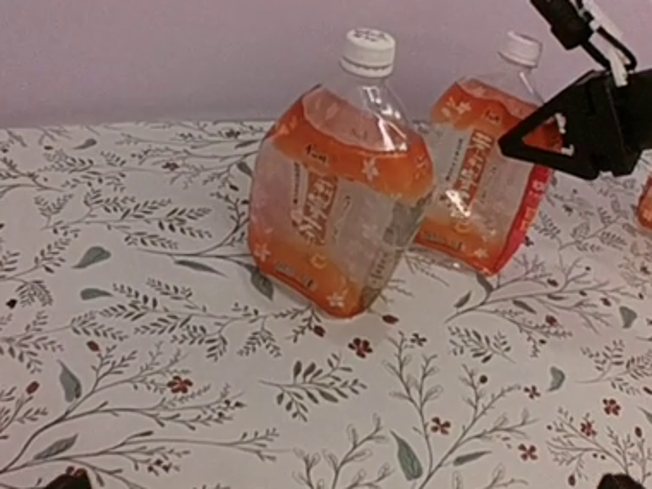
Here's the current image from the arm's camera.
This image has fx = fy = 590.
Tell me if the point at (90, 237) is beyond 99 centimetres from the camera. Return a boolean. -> false
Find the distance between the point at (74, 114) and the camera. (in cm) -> approximately 56.9 centimetres
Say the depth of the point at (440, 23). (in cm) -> approximately 65.7 centimetres
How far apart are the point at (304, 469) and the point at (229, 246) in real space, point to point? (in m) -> approximately 0.199 metres
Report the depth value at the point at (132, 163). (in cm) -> approximately 52.3 centimetres
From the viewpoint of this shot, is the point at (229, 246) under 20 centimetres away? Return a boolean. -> false
